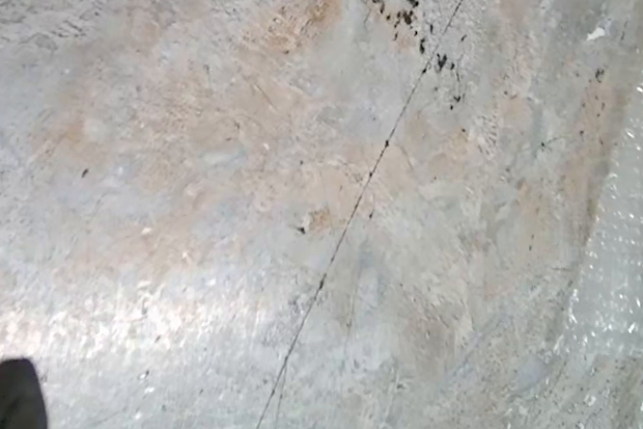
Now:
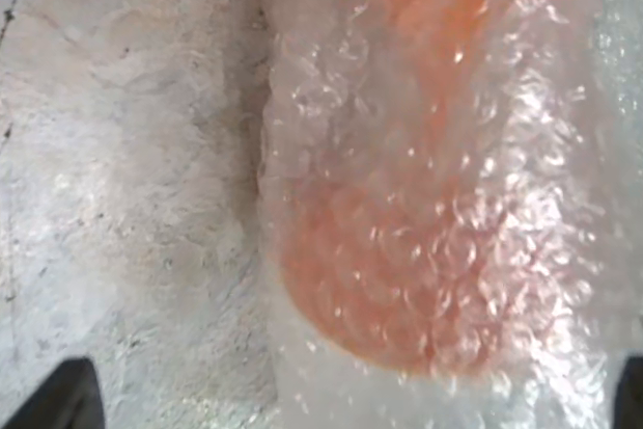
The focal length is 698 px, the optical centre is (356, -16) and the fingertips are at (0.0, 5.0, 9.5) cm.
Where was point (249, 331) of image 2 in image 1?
[461, 408]
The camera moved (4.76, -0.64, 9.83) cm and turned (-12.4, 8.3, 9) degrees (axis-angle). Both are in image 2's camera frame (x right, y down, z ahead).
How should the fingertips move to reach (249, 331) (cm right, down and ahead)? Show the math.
Same point in image 1: (461, 408)
Lens distortion: small
With the camera's turn undone = (461, 408) rotated by (12.4, -8.3, -9) degrees = (401, 207)
Parallax in x = 401 − 249 = 152 px
Pixels from centre = 401 − 356 = 45 px
Depth = (focal length × move right − pixels from centre × move ahead) / parallax = (698 × 4.76 − 45 × 9.83) / 152 = (3322.48 − 442.35) / 152 = 2880.13 / 152 = 18.9 cm
Right of the camera ≈ -2.9 cm
Down from the camera ≈ 8.8 cm
Offset = (right, down, depth) − fingertips = (-2.9, 8.8, 18.9) − (0.0, 5.0, 9.5) = (-2.9, 3.8, 9.4) cm
Between the fingers? no
